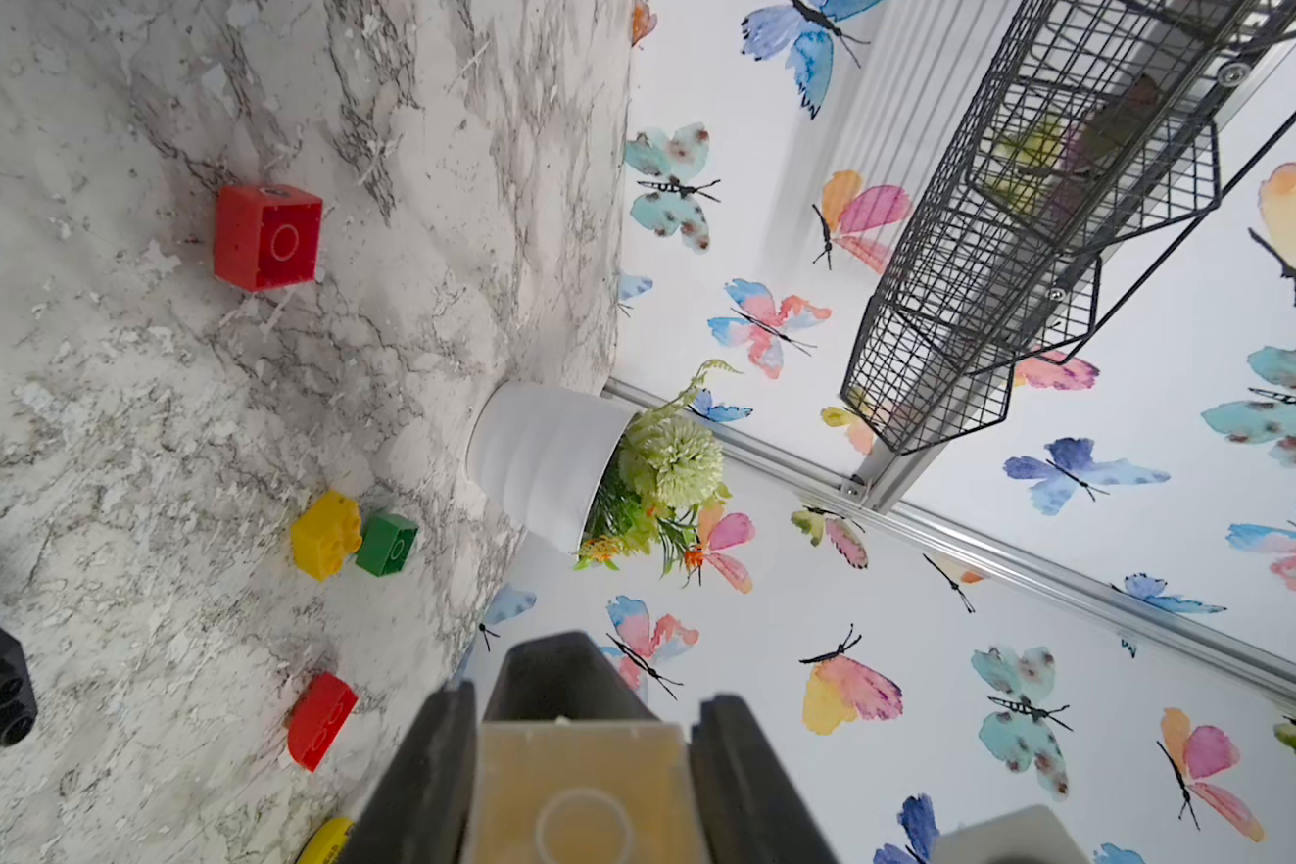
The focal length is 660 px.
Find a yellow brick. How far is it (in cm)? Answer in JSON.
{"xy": [323, 532], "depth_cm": 35.4}
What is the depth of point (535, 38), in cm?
41.5
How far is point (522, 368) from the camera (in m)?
0.606
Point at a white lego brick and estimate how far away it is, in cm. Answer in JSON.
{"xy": [576, 836], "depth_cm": 6.5}
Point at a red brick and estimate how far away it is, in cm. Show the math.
Location: (268, 236)
Endpoints: (263, 291), (271, 186)
Span in pixels = sqrt((271 - 263)^2 + (291 - 186)^2) = 105 px
Physical span: about 3.6 cm
Depth = focal length * physical span / span in pixels = 660 * 3.6 / 105 = 22.6 cm
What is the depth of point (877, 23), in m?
0.473
